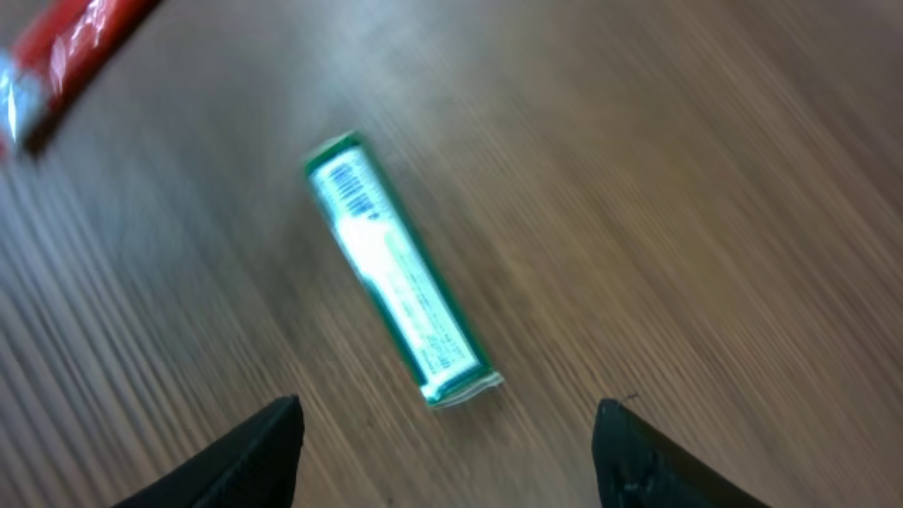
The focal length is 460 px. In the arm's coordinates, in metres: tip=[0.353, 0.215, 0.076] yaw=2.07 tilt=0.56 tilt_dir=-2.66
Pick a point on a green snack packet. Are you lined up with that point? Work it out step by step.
Green snack packet: at (453, 371)
Going straight down, the gripper lands at: (444, 385)
Offset right in the image ≈ 0.002 m
Offset up in the image ≈ 0.004 m
Image right, in the arm's axes = (cos(yaw), sin(yaw)) = (cos(2.07), sin(2.07)) = (-0.479, 0.878)
Image up, in the arm's axes = (-sin(yaw), cos(yaw)) = (-0.878, -0.479)
Move = offset right × image right + offset up × image up = 0.002 × (-0.479, 0.878) + 0.004 × (-0.878, -0.479) = (-0.004, 0.000) m
Target = tip + move = (0.353, 0.215) + (-0.004, 0.000) = (0.349, 0.215) m
Distance to move = √((-0.004)² + 0.000²) = 0.004 m
Lined up (within 0.02 m)? 0.004 < 0.02, so yes
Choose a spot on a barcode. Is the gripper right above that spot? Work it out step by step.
Barcode: at (356, 199)
Going straight down, the gripper lands at: (444, 385)
Offset right in the image ≈ -0.030 m
Offset up in the image ≈ 0.060 m
Image right, in the arm's axes = (cos(yaw), sin(yaw)) = (cos(2.07), sin(2.07)) = (-0.479, 0.878)
Image up, in the arm's axes = (-sin(yaw), cos(yaw)) = (-0.878, -0.479)
Move = offset right × image right + offset up × image up = -0.030 × (-0.479, 0.878) + 0.060 × (-0.878, -0.479) = (-0.038, -0.055) m
Target = tip + move = (0.353, 0.215) + (-0.038, -0.055) = (0.315, 0.160) m
Distance to move = √((-0.038)² + (-0.055)²) = 0.067 m
Lined up (within 0.02 m)? 0.067 ≥ 0.02, so no
